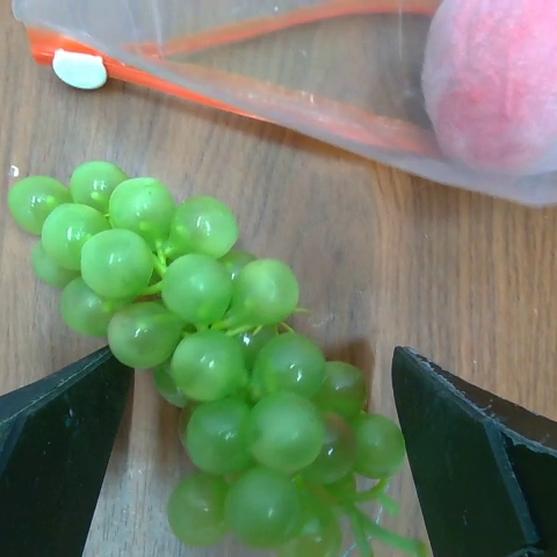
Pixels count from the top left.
Query: How much distance separates the camera from the orange zip strip at (171,87) in centimeters?
Result: About 15.8 centimeters.
Query: left or right of the jaws: the orange zip strip at (171,87)
Result: Left.
